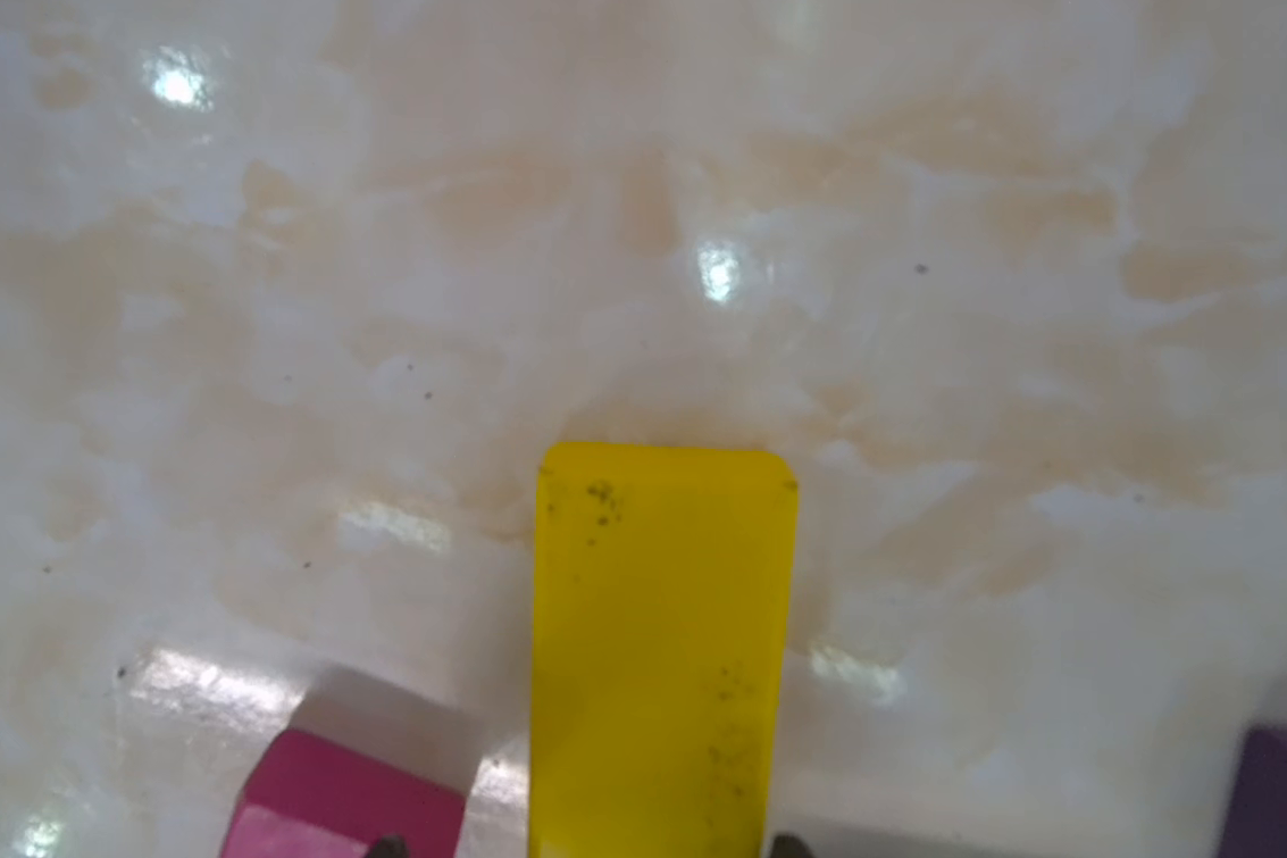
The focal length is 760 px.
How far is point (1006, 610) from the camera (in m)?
0.103
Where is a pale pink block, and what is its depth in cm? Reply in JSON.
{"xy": [325, 800], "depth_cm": 9.9}
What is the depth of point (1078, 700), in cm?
10.6
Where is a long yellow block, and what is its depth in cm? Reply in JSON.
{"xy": [666, 530], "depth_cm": 8.5}
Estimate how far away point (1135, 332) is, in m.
0.095
